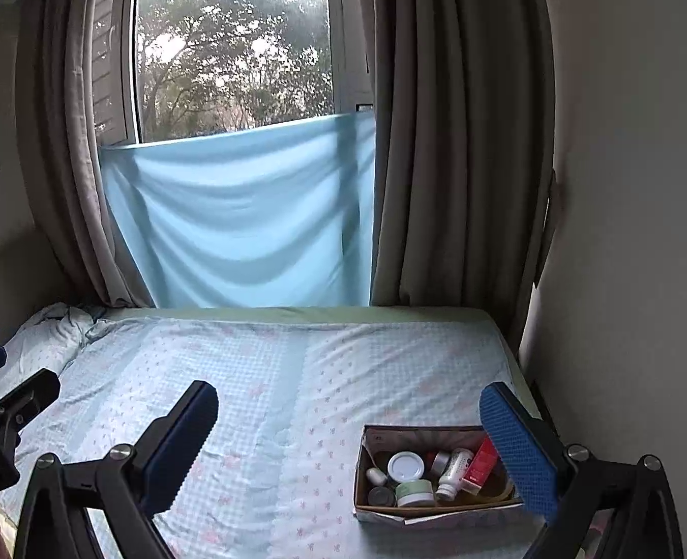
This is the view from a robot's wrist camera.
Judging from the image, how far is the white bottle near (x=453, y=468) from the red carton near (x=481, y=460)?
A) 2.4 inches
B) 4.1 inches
A)
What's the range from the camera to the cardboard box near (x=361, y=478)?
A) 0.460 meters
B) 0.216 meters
A)
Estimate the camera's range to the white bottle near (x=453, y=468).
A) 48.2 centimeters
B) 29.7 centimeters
A)
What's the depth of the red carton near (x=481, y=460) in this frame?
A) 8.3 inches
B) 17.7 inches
B)
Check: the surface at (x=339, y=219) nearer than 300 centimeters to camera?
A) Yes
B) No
A)
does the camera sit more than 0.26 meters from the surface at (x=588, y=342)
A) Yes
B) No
A)
